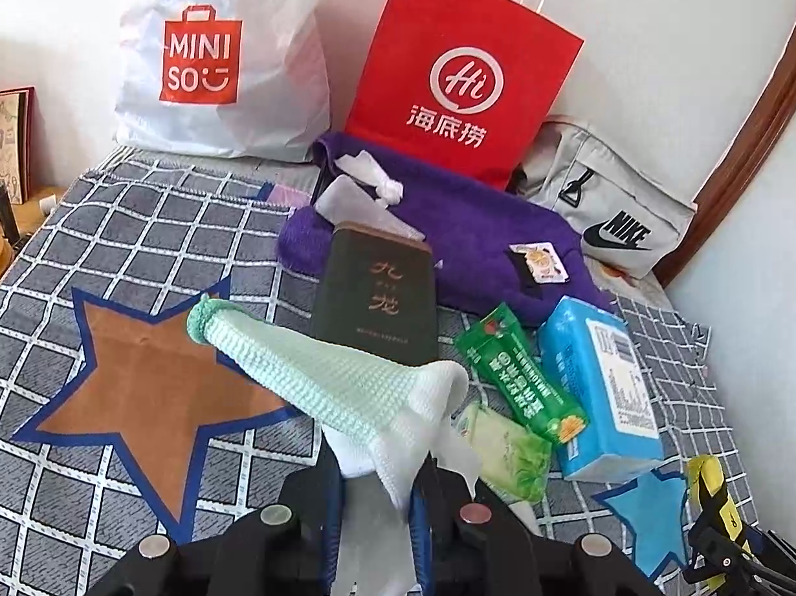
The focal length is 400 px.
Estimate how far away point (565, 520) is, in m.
0.25
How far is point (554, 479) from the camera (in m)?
0.28
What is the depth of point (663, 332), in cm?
49.8
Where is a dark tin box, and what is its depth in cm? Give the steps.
Pixel: (379, 293)
Edges: (320, 276), (436, 310)
Size in the image = √((436 - 320)² + (310 - 276)²) = 121 px
True size ≈ 7.8 cm
Distance = focal length × true size / size in the image = 400 × 7.8 / 121 = 25.8 cm
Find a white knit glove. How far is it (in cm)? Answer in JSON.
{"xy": [373, 426], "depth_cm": 9.2}
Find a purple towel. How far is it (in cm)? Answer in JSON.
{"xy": [476, 225], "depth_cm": 45.6}
